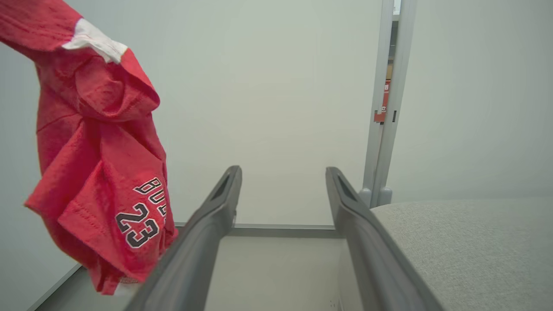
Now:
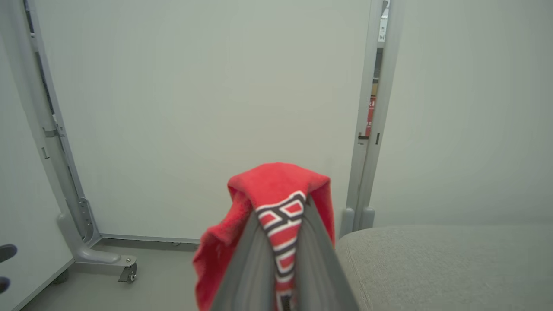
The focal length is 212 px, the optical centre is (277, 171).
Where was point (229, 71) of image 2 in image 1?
[242, 56]
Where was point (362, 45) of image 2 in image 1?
[376, 20]
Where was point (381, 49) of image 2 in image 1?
[396, 23]
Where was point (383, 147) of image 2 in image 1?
[400, 126]
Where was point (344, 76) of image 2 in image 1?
[359, 54]
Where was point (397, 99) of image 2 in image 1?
[413, 76]
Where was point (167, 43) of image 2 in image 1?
[181, 32]
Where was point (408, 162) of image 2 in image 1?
[425, 140]
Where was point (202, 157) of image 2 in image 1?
[219, 144]
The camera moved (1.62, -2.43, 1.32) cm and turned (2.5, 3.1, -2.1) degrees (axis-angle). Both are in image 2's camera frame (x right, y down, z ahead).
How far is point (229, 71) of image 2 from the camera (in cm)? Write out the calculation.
Same point in image 1: (242, 56)
Lens distortion: small
Without the rotation = (242, 56) rotated by (-2.5, -3.1, 2.1) degrees = (235, 65)
Disparity in x = 235 - 229 = 6 px, too small to triangulate
Depth ≈ 61.8 cm
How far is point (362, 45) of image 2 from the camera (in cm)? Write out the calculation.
Same point in image 1: (376, 20)
Lens distortion: small
Without the rotation = (376, 20) rotated by (-2.5, -3.1, 2.1) degrees = (365, 40)
Disparity in y = 40 - 45 = -5 px, too small to triangulate
Depth ≈ 58.1 cm
